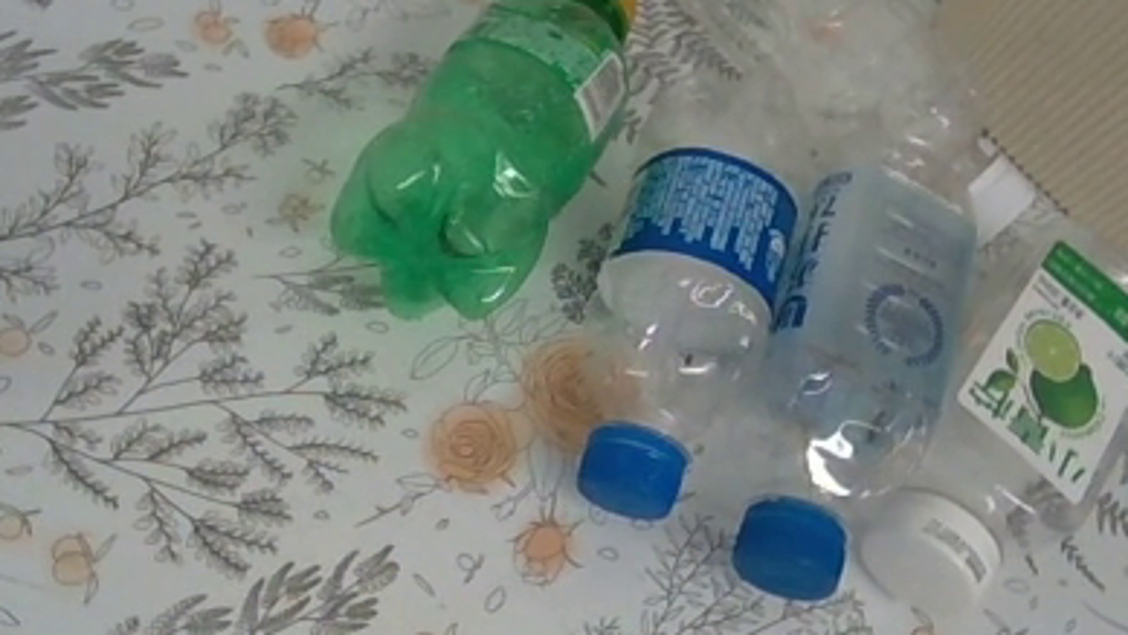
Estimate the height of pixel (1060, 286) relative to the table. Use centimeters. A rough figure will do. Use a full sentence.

Pixel (1060, 286) is 4 centimetres above the table.

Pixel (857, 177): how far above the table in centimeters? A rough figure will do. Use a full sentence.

Measured up from the table, pixel (857, 177) is at 5 centimetres.

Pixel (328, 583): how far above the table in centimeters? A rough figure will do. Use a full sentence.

Pixel (328, 583) is 0 centimetres above the table.

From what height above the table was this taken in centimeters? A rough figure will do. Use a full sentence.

The camera is 33 centimetres above the table.

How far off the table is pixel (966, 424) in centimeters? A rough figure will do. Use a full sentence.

Relative to the table, the height of pixel (966, 424) is 4 centimetres.

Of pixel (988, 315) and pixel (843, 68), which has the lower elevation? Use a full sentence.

The one that's lower is pixel (843, 68).

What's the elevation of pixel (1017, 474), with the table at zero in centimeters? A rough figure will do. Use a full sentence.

Measured up from the table, pixel (1017, 474) is at 4 centimetres.

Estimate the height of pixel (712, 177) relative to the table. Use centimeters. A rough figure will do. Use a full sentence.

Pixel (712, 177) is 6 centimetres above the table.

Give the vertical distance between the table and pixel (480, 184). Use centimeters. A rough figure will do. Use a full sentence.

Relative to the table, the height of pixel (480, 184) is 7 centimetres.

